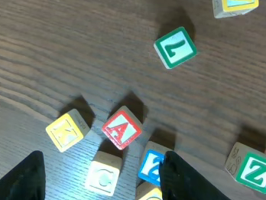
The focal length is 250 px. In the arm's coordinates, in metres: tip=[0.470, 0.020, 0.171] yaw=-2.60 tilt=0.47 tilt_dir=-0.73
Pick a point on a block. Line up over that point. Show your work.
Block: pixel (122, 127)
Where the gripper would land: (121, 112)
Error right in the picture ≈ 0.001 m
Error up in the picture ≈ -0.014 m
Picture right, in the arm's axes = (cos(yaw), sin(yaw)) = (cos(-2.60), sin(-2.60)) = (-0.857, -0.516)
Picture up, in the arm's axes = (-sin(yaw), cos(yaw)) = (0.516, -0.857)
Move = error right × picture right + error up × picture up = 0.001 × (-0.857, -0.516) + (-0.014) × (0.516, -0.857) = (-0.008, 0.011) m
New position = tip + move = (0.470, 0.020) + (-0.008, 0.011) = (0.462, 0.031) m
Length of the move = √((-0.008)² + 0.011²) = 0.014 m
Lined up before the move (within 0.02 m)? 0.014 < 0.02, so yes
